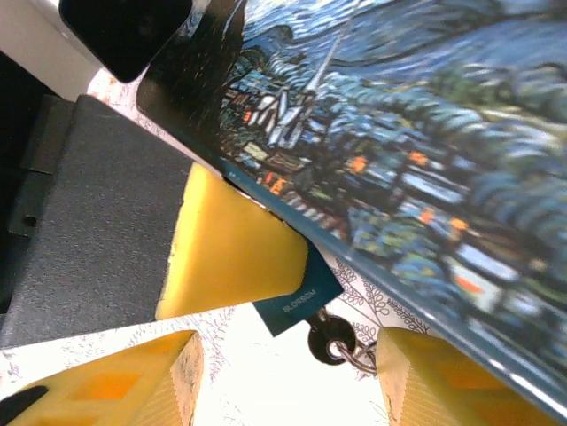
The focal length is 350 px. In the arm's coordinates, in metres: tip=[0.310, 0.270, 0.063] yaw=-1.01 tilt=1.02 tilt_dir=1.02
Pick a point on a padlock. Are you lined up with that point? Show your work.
Padlock: at (320, 343)
Spot straight below the gripper: (366, 350)
Gap right in the picture ≈ -0.019 m
Gap up in the picture ≈ 0.004 m
Picture right, in the arm's axes = (cos(yaw), sin(yaw)) = (cos(-1.01), sin(-1.01)) = (0.532, -0.847)
Picture up, in the arm's axes = (-sin(yaw), cos(yaw)) = (0.847, 0.532)
Move = gap right × picture right + gap up × picture up = -0.019 × (0.532, -0.847) + 0.004 × (0.847, 0.532) = (-0.007, 0.018) m
Goal = tip + move = (0.310, 0.270) + (-0.007, 0.018) = (0.303, 0.288) m
Length of the move = √((-0.007)² + 0.018²) = 0.019 m
Lined up (within 0.02 m)? 0.019 < 0.02, so yes
